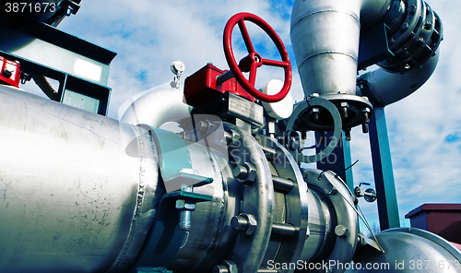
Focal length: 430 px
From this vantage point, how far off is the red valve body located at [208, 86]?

1.71 m

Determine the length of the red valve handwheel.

0.39 m

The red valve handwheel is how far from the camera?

1.77 m

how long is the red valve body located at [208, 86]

0.29 m

